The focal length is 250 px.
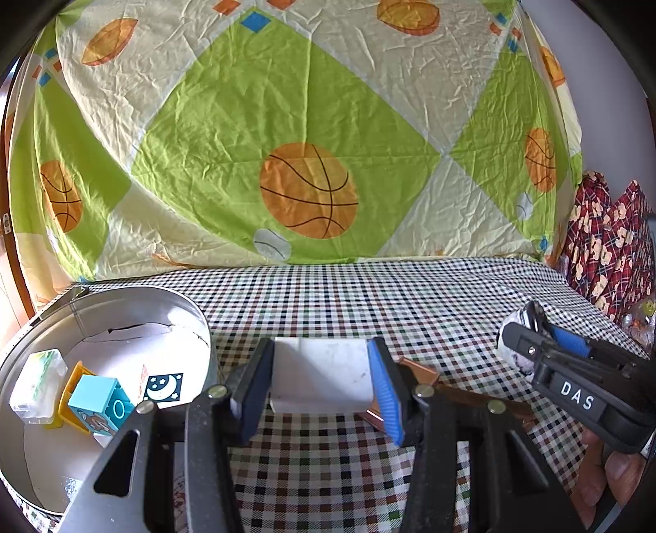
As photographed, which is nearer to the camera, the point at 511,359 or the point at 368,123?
the point at 511,359

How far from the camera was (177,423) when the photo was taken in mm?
62

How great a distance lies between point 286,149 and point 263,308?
234 millimetres

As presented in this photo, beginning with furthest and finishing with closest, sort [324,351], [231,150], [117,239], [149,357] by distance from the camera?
[117,239], [231,150], [149,357], [324,351]

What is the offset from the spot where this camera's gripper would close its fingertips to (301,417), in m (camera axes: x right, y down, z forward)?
(-0.015, 0.072, 0.045)

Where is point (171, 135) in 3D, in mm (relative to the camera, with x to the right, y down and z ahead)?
(-231, -225, 290)

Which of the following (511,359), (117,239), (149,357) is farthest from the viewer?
(117,239)

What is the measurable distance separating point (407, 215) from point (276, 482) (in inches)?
16.74

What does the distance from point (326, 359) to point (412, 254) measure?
403 millimetres

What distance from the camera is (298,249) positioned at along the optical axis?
433 mm

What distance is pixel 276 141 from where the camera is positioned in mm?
326

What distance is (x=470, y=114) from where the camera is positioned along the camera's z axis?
1.076ft

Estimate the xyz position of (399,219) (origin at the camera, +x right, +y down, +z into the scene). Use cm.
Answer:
(14.0, -10.8, 41.9)

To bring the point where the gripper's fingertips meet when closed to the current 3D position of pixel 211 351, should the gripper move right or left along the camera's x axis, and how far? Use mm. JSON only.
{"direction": "left", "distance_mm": 72}

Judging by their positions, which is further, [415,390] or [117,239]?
[117,239]

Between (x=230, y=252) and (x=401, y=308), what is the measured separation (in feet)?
0.979

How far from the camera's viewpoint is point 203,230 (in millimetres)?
391

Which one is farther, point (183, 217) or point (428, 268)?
point (428, 268)

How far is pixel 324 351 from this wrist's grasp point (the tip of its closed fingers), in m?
0.015

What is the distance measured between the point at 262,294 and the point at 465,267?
37.8 cm

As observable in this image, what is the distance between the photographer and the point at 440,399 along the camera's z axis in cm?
6.8

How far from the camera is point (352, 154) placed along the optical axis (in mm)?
352

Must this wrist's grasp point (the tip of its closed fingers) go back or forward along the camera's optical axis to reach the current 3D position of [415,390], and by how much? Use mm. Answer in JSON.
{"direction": "back", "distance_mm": 56}

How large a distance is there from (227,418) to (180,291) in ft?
1.159

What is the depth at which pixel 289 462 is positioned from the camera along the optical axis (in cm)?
13.9

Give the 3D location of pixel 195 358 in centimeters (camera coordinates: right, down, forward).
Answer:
(-12.1, 7.5, 21.3)

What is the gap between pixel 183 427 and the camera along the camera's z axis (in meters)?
0.062
